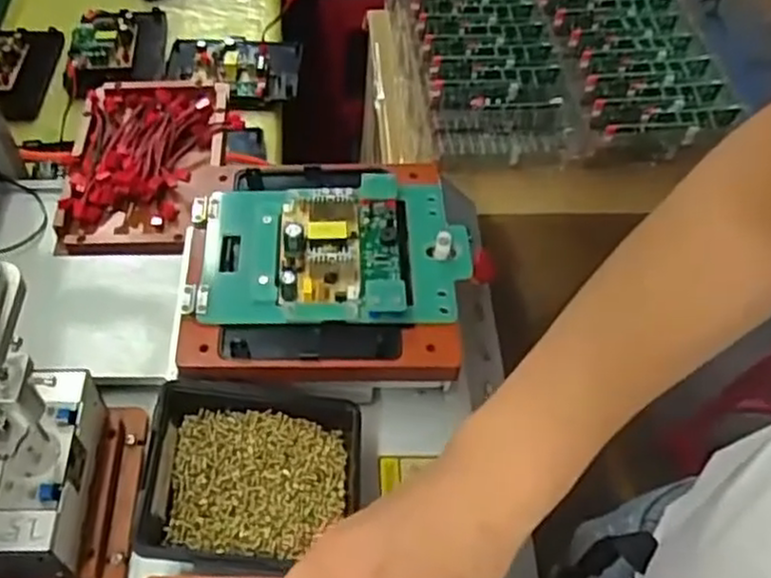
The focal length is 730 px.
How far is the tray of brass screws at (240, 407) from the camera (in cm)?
48.3
